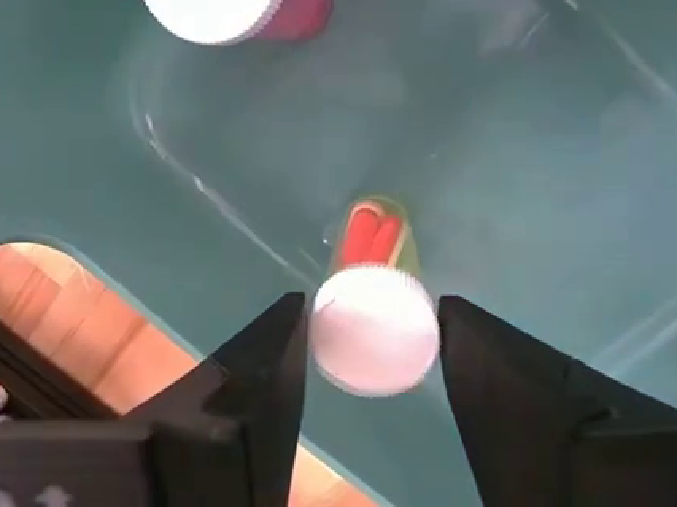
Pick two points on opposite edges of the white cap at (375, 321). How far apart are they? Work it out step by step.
Real size ≈ 2.7 cm
Opposite edges: (375, 266), (375, 396)
Apparent size = 396 - 266 = 130 px
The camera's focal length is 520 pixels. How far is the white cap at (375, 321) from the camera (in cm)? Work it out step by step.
Distance = focal length * real size / apparent size = 520 * 2.7 / 130 = 10.8 cm
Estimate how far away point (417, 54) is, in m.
0.145
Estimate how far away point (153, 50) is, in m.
0.156
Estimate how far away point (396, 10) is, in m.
0.142
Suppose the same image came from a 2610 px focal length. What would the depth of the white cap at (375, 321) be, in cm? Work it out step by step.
Distance = focal length * real size / apparent size = 2610 * 2.7 / 130 = 54.2 cm
